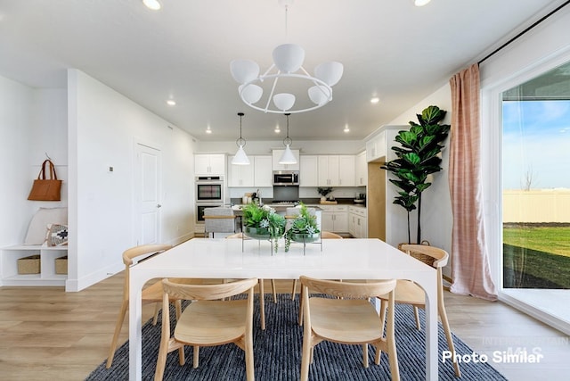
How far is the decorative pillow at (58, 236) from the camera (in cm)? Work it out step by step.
Edge pixels: (56, 223), (56, 246)
True size ≈ 29.3 cm
Apparent size = 246 - 223 = 23 px
Focal length ≈ 250 px
Distance from the camera = focal length * true size / apparent size = 250 * 29.3 / 23 = 318.5 cm
